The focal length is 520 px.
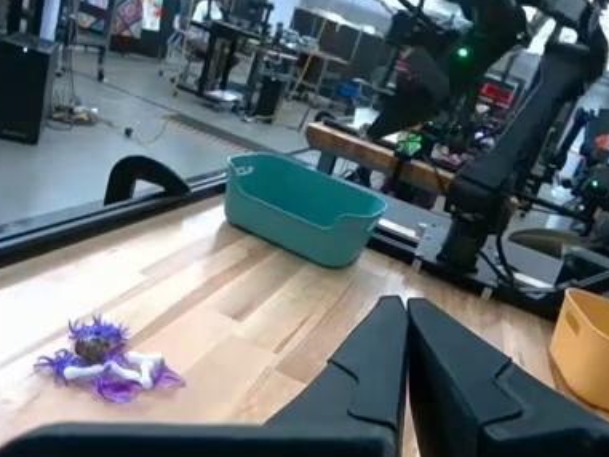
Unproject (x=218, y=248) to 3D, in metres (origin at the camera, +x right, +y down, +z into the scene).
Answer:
(-0.098, 0.023, 0.614)

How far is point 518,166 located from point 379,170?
1106 millimetres

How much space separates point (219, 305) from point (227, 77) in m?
5.542

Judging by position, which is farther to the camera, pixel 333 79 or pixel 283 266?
pixel 333 79

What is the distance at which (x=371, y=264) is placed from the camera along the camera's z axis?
70.9cm

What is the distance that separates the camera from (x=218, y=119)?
543.1 cm

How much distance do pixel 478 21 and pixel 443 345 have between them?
1.727 ft

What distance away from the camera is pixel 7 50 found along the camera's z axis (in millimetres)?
3209

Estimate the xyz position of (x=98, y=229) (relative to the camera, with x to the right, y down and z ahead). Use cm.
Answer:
(-21.0, 0.1, 55.7)

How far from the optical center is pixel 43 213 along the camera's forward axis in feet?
8.481

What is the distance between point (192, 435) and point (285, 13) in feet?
18.607

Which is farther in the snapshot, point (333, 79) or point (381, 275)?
point (333, 79)

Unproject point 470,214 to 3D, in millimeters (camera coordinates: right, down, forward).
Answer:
(238, -20, 718)

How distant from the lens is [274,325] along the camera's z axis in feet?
1.611

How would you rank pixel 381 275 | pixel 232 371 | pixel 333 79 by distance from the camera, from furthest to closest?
pixel 333 79 → pixel 381 275 → pixel 232 371

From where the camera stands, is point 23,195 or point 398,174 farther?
point 23,195

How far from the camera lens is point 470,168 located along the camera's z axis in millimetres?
712

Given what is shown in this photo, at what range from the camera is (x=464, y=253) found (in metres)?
0.728

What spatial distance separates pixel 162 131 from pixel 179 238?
13.837 ft

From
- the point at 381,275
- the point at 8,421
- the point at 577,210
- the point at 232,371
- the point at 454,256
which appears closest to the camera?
the point at 8,421

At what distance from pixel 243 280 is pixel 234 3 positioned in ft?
17.179

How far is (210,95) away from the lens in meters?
5.736

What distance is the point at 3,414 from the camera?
12.31 inches
